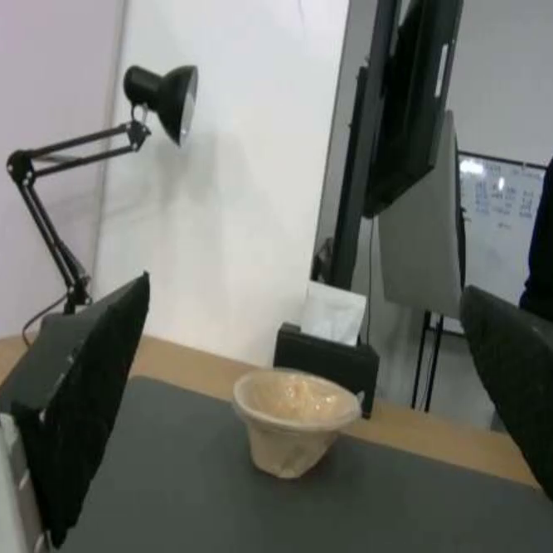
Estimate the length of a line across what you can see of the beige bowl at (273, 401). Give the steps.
True size ≈ 13.2 cm
Opposite edges: (245, 375), (326, 450)
Size in the image = √((326 − 245)² + (450 − 375)²) = 110 px
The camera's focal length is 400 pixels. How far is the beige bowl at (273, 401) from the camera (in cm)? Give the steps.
Distance = focal length × true size ÷ size in the image = 400 × 13.2 ÷ 110 = 48.0 cm
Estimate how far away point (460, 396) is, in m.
2.934
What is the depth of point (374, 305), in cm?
309.4
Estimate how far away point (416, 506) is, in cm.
48.7
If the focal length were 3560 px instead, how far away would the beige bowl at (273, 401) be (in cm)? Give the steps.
Distance = focal length × true size ÷ size in the image = 3560 × 13.2 ÷ 110 = 427.2 cm
